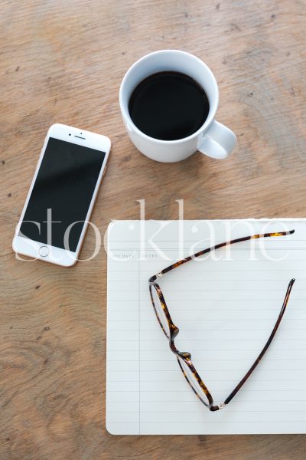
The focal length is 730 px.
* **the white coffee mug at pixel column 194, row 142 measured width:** 9.2 cm
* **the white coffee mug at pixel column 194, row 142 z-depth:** 65.3 cm
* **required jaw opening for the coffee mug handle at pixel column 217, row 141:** 3.1 cm
